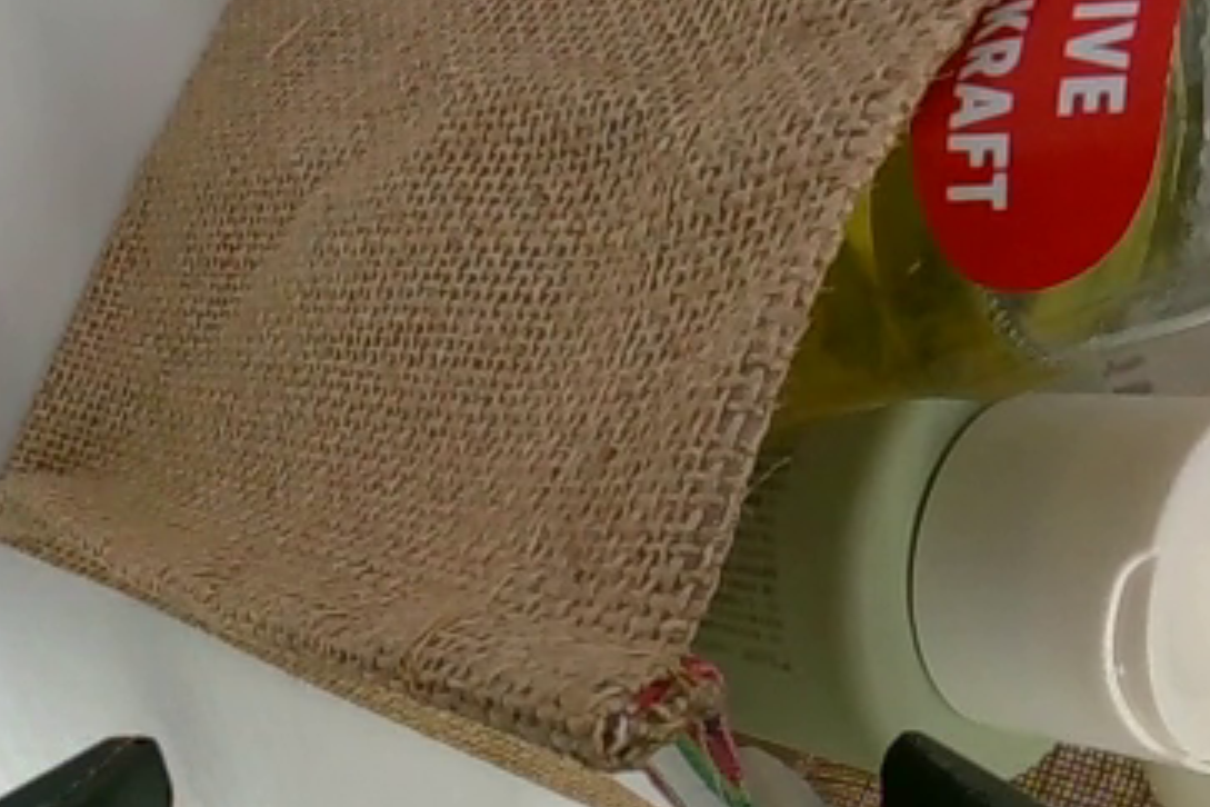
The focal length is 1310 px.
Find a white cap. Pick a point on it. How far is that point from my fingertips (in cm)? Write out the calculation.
Where the fingertips would meet: at (512, 770), depth ≈ 14.9 cm
White cap: at (1128, 558), depth ≈ 15.0 cm
Forward = object depth - fingertip depth = 15.0 - 14.9 = 0.1 cm
Right of the fingertips ≈ 7.1 cm
Down from the fingertips ≈ -2.4 cm
Straight-line distance = √(forward² + right² + down²) = √(0.1² + 7.1² + (-2.4)²) = 7.5 cm
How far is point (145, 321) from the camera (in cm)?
20.2
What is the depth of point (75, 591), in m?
0.223
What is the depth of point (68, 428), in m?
0.207
